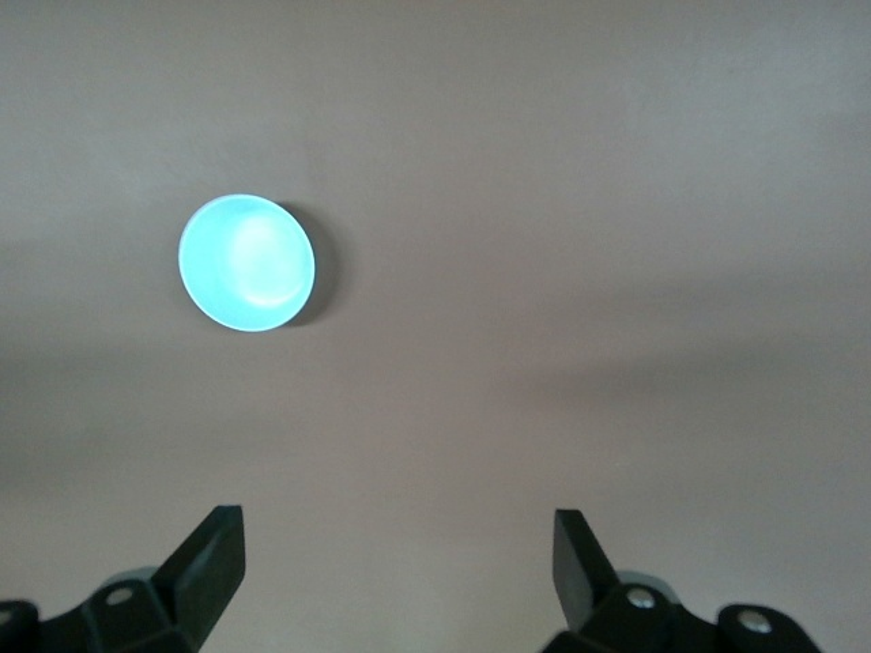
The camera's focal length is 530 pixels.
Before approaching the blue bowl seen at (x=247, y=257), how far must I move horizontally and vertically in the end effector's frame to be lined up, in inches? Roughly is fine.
left: 7 in; up: 3 in
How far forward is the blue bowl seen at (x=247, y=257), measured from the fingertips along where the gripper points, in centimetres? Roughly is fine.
35 cm
